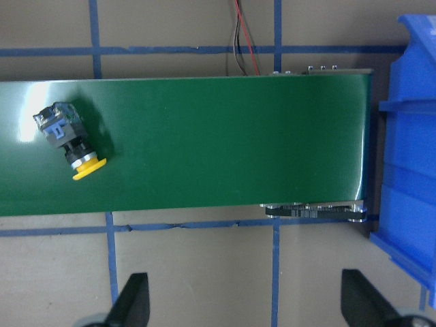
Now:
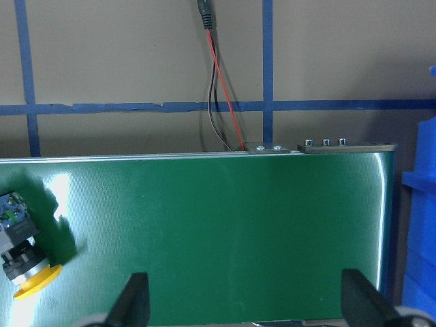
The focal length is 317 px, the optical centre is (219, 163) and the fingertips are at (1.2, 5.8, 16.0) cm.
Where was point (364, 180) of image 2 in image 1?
[350, 96]
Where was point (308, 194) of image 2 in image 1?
[308, 106]
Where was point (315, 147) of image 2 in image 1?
[315, 70]
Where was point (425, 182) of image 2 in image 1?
[396, 103]
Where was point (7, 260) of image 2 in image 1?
[69, 149]
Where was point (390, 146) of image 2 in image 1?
[369, 70]
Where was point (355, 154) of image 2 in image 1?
[344, 76]
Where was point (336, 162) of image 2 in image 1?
[329, 82]
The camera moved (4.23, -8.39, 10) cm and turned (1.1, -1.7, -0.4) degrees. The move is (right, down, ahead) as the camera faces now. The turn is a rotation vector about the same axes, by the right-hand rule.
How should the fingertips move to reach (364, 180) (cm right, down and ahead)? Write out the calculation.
Match in image 1: (350, 96)
Lens distortion: small
Corrected for the turn = (350, 96) rotated by (-1.1, 1.7, 0.4) degrees = (361, 102)
Disparity in y = 102 − 180 = -78 px
Pixels from centre = 102 − 163 = -61 px
Depth = (focal length × move down − pixels from centre × move ahead) / disparity = (317 × (-8.39) − (-61) × 10) / (-78) = (-2659.63 − (-610)) / (-78) = -2049.63 / (-78) = 26.3 cm
Right of the camera = (x − centre x) × depth / focal length = (364 − 219) × 26.3 / 317 = 12.0 cm
Down from the camera = (y − centre y) × depth / focal length = (180 − 163) × 26.3 / 317 = 1.4 cm
Offset = (right, down, depth) − fingertips = (12.0, 1.4, 26.3) − (1.2, 5.8, 16.0) = (10.8, -4.4, 10.3) cm
Between the fingers? no
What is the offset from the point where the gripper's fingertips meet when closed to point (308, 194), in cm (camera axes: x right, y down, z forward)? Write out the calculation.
Match in image 1: (308, 106)
Lens distortion: small
Corrected for the turn = (308, 106) rotated by (-1.1, 1.7, 0.4) degrees = (318, 112)
Disparity in y = 112 − 194 = -82 px
Pixels from centre = 112 − 163 = -51 px
Depth = (focal length × move down − pixels from centre × move ahead) / disparity = (317 × (-8.39) − (-51) × 10) / (-82) = (-2659.63 − (-510)) / (-82) = -2149.63 / (-82) = 26.2 cm
Right of the camera = (x − centre x) × depth / focal length = (308 − 219) × 26.2 / 317 = 7.4 cm
Down from the camera = (y − centre y) × depth / focal length = (194 − 163) × 26.2 / 317 = 2.6 cm
Offset = (right, down, depth) − fingertips = (7.4, 2.6, 26.2) − (1.2, 5.8, 16.0) = (6.2, -3.2, 10.2) cm
Between the fingers? no
